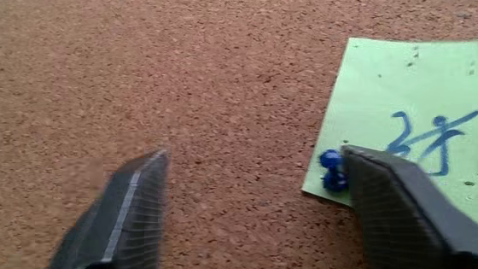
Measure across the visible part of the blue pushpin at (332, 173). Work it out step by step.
Actual size ≈ 1.3 cm
Edge pixels: (329, 149), (336, 192)
Size in the image = √((336 − 329)² + (192 − 149)²) = 44 px
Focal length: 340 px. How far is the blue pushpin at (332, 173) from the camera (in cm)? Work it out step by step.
Distance from the camera = focal length × actual size / size in the image = 340 × 1.3 / 44 = 10.0 cm
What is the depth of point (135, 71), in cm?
14.6
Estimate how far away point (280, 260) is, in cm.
9.3
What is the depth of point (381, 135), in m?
0.110
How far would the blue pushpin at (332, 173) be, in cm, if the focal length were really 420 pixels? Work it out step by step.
Distance from the camera = focal length × actual size / size in the image = 420 × 1.3 / 44 = 12.4 cm
